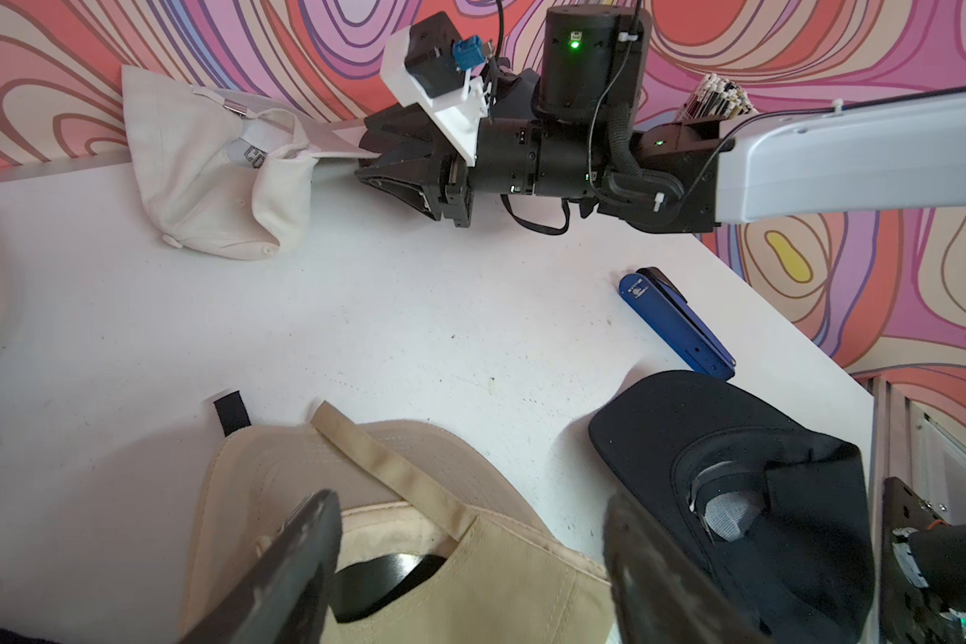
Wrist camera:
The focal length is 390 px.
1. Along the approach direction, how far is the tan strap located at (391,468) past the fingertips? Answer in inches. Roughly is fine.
That'd be 4 inches.
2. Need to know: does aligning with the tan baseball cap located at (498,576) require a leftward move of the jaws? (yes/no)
No.
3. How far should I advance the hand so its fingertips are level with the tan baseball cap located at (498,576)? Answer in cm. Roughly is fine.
Roughly 6 centimeters ahead of the tips.
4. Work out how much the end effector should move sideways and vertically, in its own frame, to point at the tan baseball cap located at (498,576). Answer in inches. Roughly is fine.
Shift 1 inch to the right and 5 inches down.
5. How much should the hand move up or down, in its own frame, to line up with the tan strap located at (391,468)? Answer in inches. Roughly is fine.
The gripper's vertical error to the tan strap located at (391,468), expressed in its own frame, is 5 inches down.
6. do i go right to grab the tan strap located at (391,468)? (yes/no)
No.
